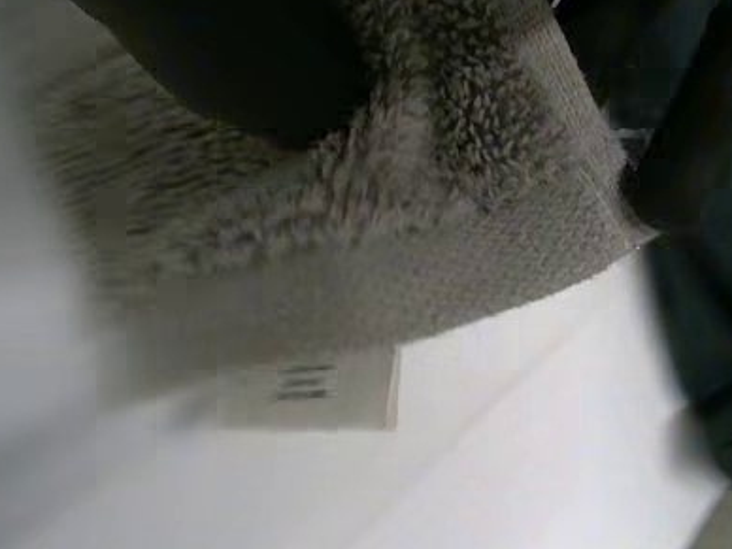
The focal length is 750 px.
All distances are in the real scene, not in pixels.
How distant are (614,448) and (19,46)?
0.252 m

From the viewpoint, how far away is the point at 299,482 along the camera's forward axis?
8.40 inches

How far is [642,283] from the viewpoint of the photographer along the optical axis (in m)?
0.321

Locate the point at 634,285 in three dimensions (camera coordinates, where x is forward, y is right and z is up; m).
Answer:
(0.318, 0.118, -0.005)

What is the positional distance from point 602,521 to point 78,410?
0.206 m

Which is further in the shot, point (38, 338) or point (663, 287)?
point (663, 287)

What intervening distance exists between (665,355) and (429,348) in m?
0.142

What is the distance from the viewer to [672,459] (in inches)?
12.86

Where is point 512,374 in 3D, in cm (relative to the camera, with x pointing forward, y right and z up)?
(26.7, 5.3, -3.6)

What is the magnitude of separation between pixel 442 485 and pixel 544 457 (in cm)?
5.1

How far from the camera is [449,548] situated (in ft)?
0.804

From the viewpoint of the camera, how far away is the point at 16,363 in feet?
0.569

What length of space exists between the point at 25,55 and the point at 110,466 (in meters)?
0.097

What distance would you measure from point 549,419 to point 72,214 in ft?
0.597

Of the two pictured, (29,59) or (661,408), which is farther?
(661,408)

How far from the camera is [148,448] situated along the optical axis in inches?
7.47

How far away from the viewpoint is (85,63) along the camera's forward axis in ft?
0.579

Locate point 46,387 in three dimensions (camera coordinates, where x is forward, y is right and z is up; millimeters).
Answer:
(177, -71, -25)

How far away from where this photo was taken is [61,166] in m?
0.176

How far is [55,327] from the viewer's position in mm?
178

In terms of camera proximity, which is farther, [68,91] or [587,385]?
[587,385]
